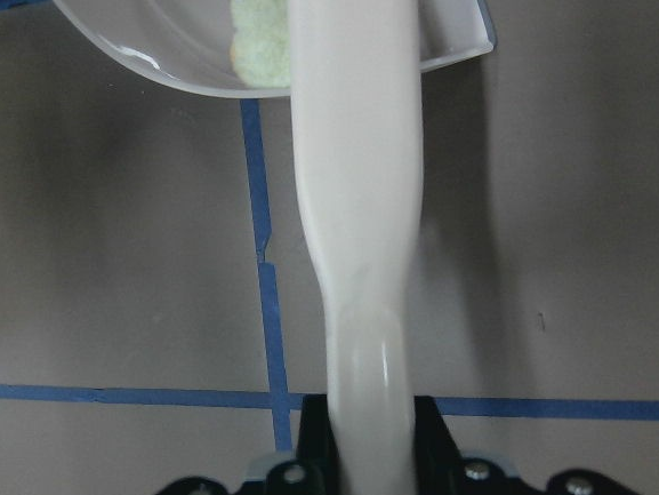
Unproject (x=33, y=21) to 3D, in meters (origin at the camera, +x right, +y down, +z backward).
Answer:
(-0.169, -0.129, -0.299)

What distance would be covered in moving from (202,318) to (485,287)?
0.512 ft

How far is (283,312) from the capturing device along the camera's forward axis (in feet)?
0.954

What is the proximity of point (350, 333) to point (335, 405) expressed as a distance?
2.1 cm

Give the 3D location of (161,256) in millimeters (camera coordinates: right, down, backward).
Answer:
(-96, 5, -303)

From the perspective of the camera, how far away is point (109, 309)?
0.318 meters

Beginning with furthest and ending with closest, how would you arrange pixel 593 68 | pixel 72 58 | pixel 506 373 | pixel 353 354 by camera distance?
pixel 72 58, pixel 506 373, pixel 593 68, pixel 353 354

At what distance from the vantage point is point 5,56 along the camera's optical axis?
1.007 feet

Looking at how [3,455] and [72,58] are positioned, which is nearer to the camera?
[72,58]

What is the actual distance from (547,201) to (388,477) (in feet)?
0.516

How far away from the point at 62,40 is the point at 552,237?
0.928ft

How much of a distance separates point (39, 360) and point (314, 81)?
0.281 metres

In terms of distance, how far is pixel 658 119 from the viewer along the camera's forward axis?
231mm

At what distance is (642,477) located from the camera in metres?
0.258

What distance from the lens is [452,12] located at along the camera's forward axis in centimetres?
24.5

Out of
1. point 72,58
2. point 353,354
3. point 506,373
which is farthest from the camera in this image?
point 72,58

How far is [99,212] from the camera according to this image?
0.308m

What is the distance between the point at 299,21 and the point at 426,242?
0.137m

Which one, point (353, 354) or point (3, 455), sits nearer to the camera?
point (353, 354)

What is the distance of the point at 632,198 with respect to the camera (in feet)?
0.785

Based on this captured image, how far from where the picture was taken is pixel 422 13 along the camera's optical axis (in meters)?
0.248

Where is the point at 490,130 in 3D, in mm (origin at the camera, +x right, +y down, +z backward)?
(76, -55, -249)

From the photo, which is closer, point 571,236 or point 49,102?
point 571,236
